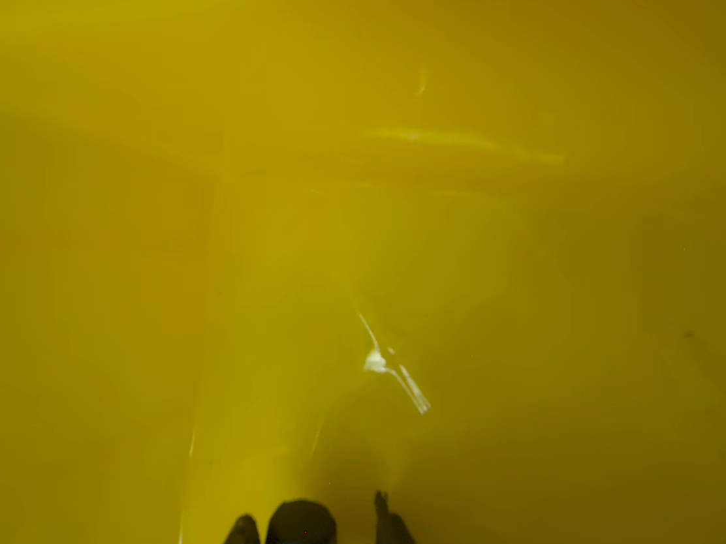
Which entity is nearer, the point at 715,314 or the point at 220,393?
the point at 715,314

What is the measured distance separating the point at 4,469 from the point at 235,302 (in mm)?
57

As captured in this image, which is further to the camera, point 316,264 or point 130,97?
point 316,264

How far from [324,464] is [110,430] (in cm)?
5.1

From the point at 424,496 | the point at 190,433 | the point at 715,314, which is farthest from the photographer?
the point at 190,433

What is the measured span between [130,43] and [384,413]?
0.084 m

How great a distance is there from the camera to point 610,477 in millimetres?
82

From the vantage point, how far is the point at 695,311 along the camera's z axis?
0.075 metres

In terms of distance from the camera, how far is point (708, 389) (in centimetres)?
7.5

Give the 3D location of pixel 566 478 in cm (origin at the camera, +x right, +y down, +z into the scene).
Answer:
(3.7, 3.6, 8.5)

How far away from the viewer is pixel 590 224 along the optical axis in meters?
0.081

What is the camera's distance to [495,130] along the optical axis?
8.5 cm

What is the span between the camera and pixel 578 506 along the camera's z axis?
8.4 centimetres

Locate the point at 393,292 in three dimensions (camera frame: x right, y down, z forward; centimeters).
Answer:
(0.6, 0.4, 9.5)

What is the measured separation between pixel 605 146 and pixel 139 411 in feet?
0.363

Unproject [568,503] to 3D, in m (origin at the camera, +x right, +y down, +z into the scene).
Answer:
(0.037, 0.040, 0.085)

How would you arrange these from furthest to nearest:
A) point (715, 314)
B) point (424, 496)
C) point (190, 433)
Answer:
point (190, 433) > point (424, 496) > point (715, 314)

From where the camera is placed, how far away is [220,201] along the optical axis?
110 millimetres

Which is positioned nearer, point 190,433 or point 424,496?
point 424,496

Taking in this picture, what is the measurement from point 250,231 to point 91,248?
0.036 metres

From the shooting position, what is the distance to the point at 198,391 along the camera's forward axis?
0.388ft

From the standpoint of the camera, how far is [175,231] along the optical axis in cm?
10.2

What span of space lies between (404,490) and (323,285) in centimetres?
4.6
